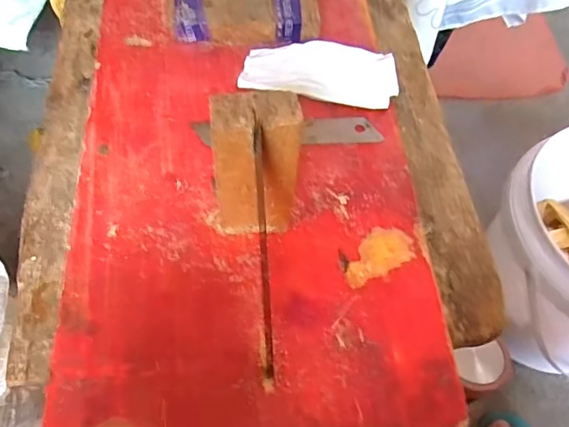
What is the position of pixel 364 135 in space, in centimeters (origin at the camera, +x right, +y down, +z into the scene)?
(4.3, -4.2, 27.8)

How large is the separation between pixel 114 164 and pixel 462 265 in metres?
0.181

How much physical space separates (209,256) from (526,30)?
2.975 feet

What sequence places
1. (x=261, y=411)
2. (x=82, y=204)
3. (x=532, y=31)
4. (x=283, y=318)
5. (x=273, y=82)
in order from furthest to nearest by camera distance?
(x=532, y=31)
(x=273, y=82)
(x=82, y=204)
(x=283, y=318)
(x=261, y=411)

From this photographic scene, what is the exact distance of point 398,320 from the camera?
22.7 centimetres

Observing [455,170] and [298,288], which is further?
[455,170]

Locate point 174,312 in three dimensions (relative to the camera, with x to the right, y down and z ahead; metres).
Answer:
(-0.048, 0.043, 0.221)

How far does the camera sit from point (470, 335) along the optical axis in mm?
239

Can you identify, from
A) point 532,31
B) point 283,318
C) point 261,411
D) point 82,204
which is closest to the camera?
point 261,411

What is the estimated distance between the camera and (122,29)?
31.1 cm

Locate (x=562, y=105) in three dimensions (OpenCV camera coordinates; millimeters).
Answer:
(482, -187, 917)

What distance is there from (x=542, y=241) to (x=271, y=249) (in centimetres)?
38.2

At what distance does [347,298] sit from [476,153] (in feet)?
2.470

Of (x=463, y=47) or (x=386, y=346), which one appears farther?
(x=463, y=47)

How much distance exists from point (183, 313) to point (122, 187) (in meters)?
0.074

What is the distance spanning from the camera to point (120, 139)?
26.9 cm

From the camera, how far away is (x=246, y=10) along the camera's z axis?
299 mm

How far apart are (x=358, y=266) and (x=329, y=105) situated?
0.097 meters

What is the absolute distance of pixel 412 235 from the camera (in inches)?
9.87

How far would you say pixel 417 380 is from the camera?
217 mm

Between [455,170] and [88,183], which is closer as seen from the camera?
[88,183]

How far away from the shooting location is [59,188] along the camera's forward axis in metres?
0.265

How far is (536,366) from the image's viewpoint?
67.5 centimetres
